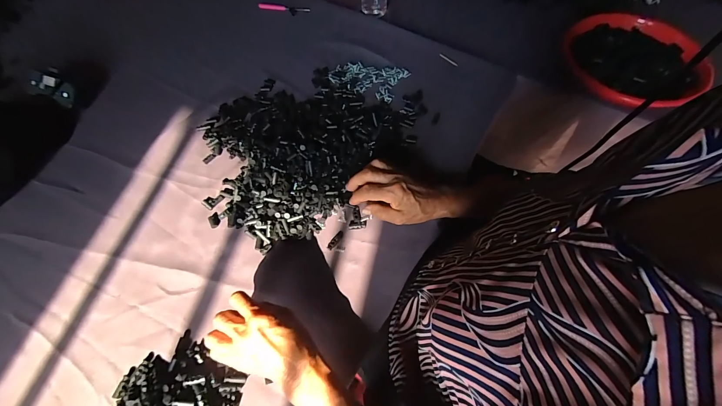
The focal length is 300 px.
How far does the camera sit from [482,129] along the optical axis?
1.840 ft

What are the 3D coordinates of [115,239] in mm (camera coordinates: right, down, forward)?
(-368, 54, 454)

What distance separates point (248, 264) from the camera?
0.43 meters

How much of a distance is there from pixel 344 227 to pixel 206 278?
0.21 m

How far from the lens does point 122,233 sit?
1.505 ft

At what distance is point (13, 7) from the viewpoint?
2.378 ft

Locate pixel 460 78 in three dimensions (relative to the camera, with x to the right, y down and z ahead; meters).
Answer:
(0.198, -0.248, 0.606)

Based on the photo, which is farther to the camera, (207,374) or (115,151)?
(115,151)

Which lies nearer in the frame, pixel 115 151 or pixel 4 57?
pixel 115 151

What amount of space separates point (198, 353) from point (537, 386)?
375 millimetres

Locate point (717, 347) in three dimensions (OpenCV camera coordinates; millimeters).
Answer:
(127, 51, 108)

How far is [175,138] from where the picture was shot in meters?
0.53

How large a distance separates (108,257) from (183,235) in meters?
0.11

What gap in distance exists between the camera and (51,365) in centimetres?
38.3

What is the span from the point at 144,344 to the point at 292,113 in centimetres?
40.3

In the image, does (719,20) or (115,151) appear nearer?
(115,151)

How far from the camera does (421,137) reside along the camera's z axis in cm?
53.8

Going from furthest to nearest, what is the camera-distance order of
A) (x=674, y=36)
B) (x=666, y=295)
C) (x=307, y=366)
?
1. (x=674, y=36)
2. (x=307, y=366)
3. (x=666, y=295)

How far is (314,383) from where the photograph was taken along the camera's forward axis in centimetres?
31.4

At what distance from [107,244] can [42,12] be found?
752 millimetres

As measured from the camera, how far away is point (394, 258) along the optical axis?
1.453 feet

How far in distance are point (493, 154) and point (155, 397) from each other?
789 millimetres

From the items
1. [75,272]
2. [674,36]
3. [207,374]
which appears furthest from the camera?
[674,36]
